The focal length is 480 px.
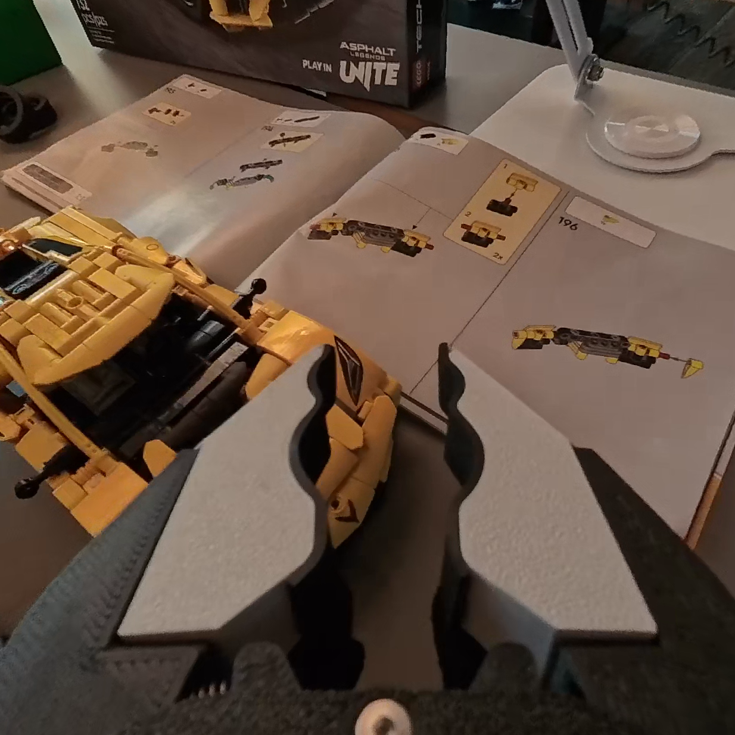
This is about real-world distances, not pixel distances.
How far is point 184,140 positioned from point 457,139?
8.97 inches

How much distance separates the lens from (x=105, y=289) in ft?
0.709

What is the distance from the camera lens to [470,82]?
16.80 inches

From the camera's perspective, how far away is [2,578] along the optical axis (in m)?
0.213

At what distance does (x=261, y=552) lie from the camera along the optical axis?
7.2cm

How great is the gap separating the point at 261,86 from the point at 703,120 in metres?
0.366

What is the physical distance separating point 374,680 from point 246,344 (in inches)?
5.88

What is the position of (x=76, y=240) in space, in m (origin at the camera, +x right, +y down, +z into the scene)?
(-0.151, -0.064, 0.266)

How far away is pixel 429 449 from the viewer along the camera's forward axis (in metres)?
0.223

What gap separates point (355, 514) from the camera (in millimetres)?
183

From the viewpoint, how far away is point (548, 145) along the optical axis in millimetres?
354

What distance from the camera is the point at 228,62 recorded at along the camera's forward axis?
0.473m

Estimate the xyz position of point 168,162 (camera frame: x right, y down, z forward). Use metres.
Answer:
(-0.153, -0.157, 0.397)

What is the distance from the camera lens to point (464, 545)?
0.236 ft

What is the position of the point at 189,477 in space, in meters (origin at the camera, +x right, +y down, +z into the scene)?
(-0.032, 0.021, 0.088)

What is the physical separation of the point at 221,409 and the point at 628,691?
0.585ft
